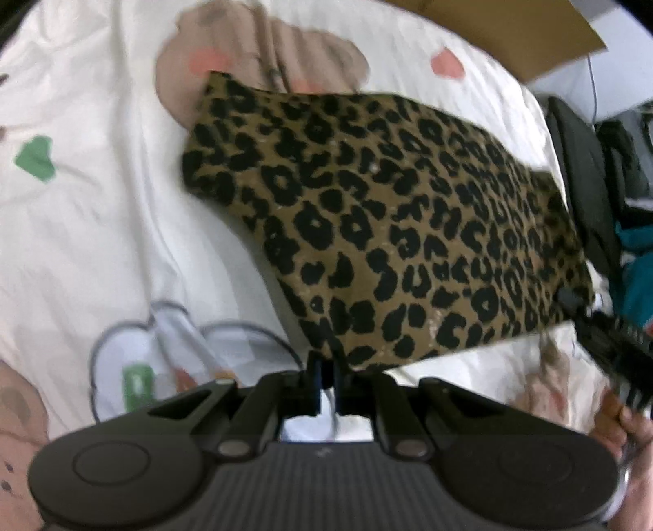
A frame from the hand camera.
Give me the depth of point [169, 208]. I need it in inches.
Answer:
about 6.6 in
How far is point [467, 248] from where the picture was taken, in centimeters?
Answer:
about 24.3 cm
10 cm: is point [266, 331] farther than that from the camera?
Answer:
yes
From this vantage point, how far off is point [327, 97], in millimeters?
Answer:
about 218 mm
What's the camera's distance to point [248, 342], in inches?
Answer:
about 7.1 in
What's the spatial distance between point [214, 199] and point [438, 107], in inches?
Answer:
about 9.7 in
